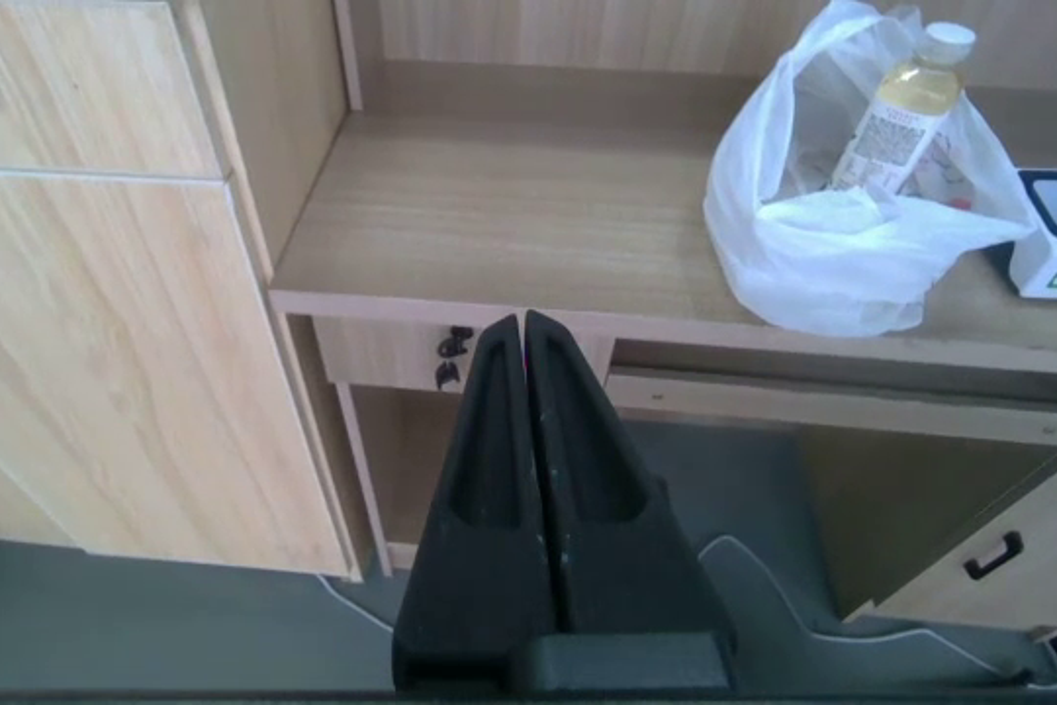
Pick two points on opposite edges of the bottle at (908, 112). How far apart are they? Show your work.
Actual size ~ 5.5 cm
Endpoints: (877, 93), (936, 130)
Apparent size = sqrt((936 - 877)**2 + (130 - 93)**2) = 70 px
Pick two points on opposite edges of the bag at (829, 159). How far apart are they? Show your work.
Actual size ~ 22.5 cm
Endpoints: (773, 69), (923, 308)
Apparent size = sqrt((923 - 773)**2 + (308 - 69)**2) = 282 px
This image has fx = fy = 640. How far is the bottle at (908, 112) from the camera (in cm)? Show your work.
Distance from the camera = focal length * actual size / apparent size = 640 * 5.5 / 70 = 50.3 cm
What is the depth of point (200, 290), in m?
0.524
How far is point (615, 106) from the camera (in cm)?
70.0
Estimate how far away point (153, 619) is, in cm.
96.1
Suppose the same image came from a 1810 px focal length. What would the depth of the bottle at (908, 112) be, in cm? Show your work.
Distance from the camera = focal length * actual size / apparent size = 1810 * 5.5 / 70 = 142.2 cm
